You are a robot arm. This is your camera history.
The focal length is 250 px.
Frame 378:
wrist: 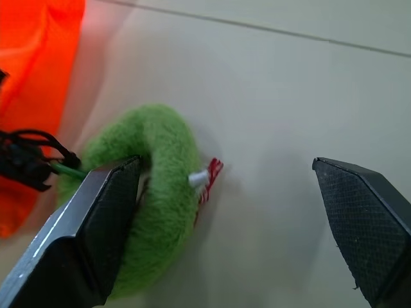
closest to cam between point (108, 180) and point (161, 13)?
Point (108, 180), by the look of it.

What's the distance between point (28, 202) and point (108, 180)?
61 mm

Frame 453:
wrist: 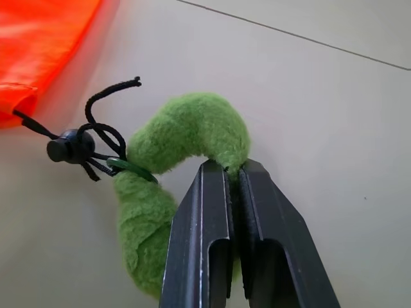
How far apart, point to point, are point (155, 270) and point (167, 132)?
Around 47 mm, point to point.

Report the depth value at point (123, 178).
Looks like 96 mm.

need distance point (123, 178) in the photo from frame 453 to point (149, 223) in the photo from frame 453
Best guess: 23 mm.

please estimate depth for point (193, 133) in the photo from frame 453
Depth: 95 mm.

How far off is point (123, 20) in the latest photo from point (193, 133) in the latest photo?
It's about 161 mm.

